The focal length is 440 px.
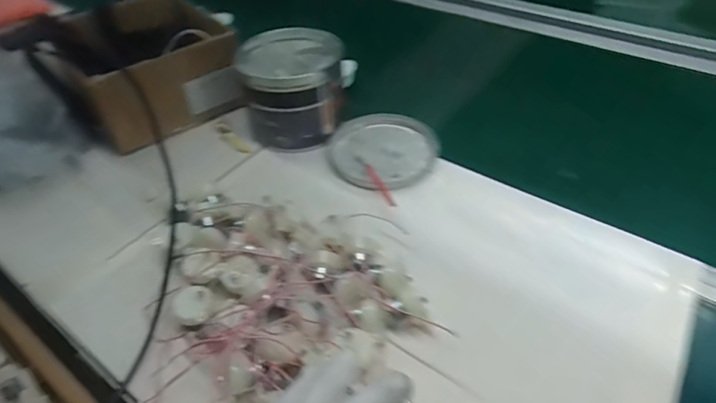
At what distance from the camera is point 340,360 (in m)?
0.278

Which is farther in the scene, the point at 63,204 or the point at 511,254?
the point at 63,204

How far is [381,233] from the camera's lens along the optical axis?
41.2 cm

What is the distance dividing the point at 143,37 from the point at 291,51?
0.731 feet

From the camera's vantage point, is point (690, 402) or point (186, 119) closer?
point (690, 402)

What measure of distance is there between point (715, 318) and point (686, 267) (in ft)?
0.165

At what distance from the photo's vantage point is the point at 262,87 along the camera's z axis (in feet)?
1.548

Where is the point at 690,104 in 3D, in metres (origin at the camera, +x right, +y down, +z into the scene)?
(0.572, -0.167, 0.751)

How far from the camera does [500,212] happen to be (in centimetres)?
44.7

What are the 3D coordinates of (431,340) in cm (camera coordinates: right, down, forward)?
(5.9, 11.3, 35.4)

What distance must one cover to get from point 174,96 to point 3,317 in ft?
1.072

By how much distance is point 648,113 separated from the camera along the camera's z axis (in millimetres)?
767

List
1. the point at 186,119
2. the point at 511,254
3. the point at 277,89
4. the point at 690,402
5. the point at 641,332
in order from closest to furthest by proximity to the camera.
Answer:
the point at 690,402 < the point at 641,332 < the point at 511,254 < the point at 277,89 < the point at 186,119

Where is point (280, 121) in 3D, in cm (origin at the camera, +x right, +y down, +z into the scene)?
(-9.0, -9.4, 51.0)

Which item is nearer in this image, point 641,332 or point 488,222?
point 641,332

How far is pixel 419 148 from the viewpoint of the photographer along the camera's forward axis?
0.526 m

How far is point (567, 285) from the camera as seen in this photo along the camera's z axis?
0.397 metres

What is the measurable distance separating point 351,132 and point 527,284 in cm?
27.9

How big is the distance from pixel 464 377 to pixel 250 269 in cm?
19.8

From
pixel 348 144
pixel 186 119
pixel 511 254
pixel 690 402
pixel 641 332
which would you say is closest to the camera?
pixel 690 402

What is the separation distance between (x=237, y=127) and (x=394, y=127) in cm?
20.6

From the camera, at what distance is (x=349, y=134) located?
1.810ft

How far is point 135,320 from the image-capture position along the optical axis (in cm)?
45.8
